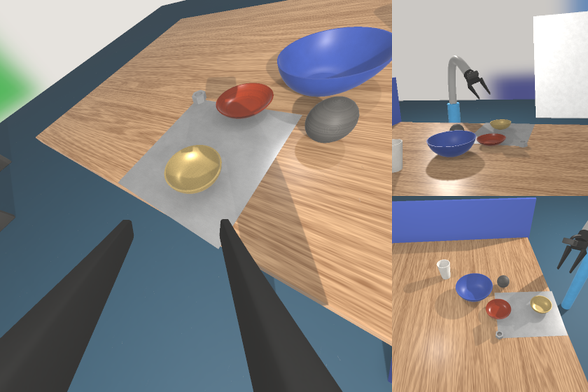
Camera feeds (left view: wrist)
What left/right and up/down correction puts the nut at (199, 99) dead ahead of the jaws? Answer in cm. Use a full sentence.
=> Lining the jaws up with the nut at (199, 99) requires a translation of 3.3 cm right and 12.5 cm up.
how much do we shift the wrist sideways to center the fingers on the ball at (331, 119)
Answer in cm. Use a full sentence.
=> To line the gripper up with the ball at (331, 119), it needs to move 21.1 cm right.
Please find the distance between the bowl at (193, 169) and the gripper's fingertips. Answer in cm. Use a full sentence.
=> The straight-line distance between the gripper tips and the bowl at (193, 169) is 22.2 cm.
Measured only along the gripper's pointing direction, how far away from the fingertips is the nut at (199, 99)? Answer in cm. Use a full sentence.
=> Projected onto the approach axis, the distance from the fingertips to the nut at (199, 99) comes to 39.6 cm.
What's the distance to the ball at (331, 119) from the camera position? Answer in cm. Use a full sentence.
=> In this image, the depth of the ball at (331, 119) is roughly 23.8 cm.
